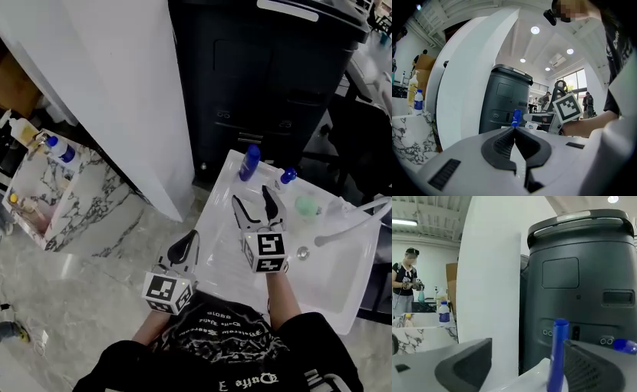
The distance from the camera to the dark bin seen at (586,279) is 32.5 cm.
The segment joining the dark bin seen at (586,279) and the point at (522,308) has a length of 33.6 cm.
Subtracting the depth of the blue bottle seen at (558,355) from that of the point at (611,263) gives 12.3 cm.
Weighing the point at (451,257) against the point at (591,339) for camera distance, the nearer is the point at (591,339).
